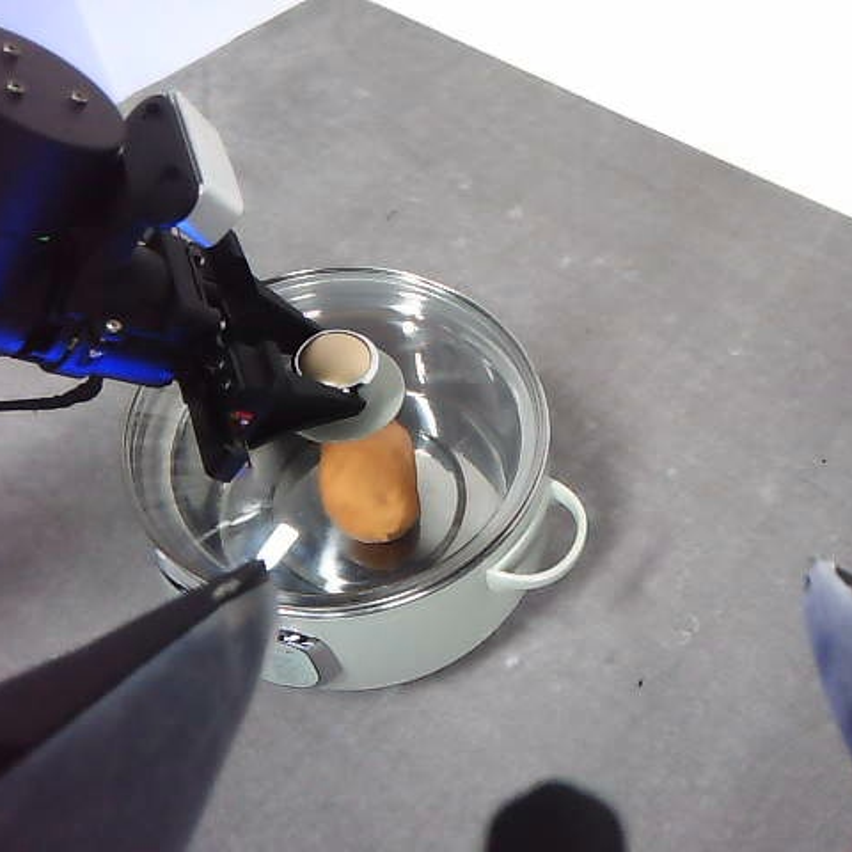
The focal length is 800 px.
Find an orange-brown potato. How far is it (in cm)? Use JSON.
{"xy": [370, 478], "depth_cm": 49.0}
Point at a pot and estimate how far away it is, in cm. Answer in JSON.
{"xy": [373, 616], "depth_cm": 41.4}
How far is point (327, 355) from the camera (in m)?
0.43
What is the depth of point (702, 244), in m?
0.78
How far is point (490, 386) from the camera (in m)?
0.53
